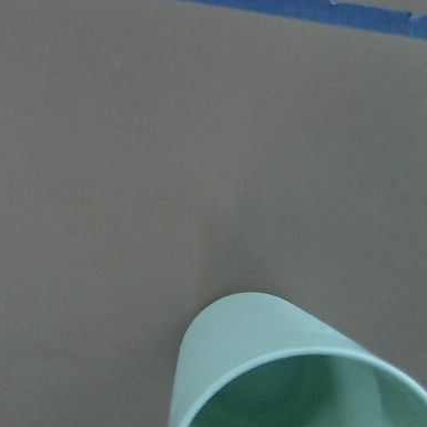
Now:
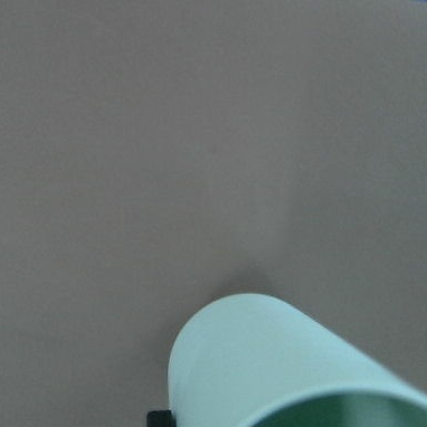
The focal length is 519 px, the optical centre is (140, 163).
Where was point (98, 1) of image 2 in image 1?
[117, 38]
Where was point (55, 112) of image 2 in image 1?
[75, 139]
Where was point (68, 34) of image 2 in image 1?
[88, 67]
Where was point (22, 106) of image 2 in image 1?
[45, 134]
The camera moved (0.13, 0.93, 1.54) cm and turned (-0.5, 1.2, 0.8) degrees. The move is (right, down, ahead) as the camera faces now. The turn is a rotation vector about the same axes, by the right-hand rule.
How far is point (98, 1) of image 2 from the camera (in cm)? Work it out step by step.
Same point in image 1: (117, 38)
Lens distortion: small
Corrected for the turn = (117, 38) rotated by (0.5, -1.2, -0.8) degrees = (104, 33)
Shift in y = 33 - 1 = 32 px
Pixels from centre = 33 - 163 = -130 px
Depth = (focal length * move down - pixels from centre * move ahead) / shift = (519 * 0.93 - (-130) * 1.54) / 32 = (482.67 - (-200.2)) / 32 = 682.87 / 32 = 21.3 cm
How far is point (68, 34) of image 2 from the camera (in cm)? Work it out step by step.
Same point in image 1: (88, 67)
Lens distortion: small
Corrected for the turn = (88, 67) rotated by (0.5, -1.2, -0.8) degrees = (76, 63)
Shift in y = 63 - 34 = 29 px
Pixels from centre = 63 - 163 = -100 px
Depth = (focal length * move down - pixels from centre * move ahead) / shift = (519 * 0.93 - (-100) * 1.54) / 29 = (482.67 - (-154)) / 29 = 636.67 / 29 = 22.0 cm
